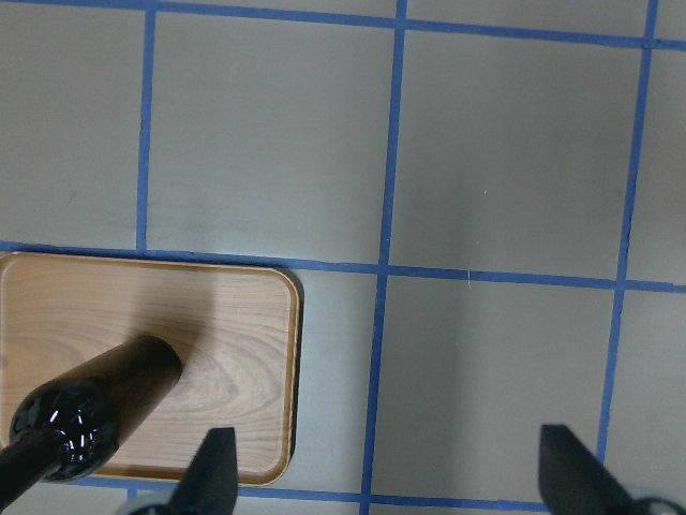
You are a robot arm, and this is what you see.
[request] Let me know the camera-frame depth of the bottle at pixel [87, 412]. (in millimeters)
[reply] 342 millimetres
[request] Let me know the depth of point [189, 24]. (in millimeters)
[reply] 481 millimetres
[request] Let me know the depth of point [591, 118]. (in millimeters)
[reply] 493 millimetres
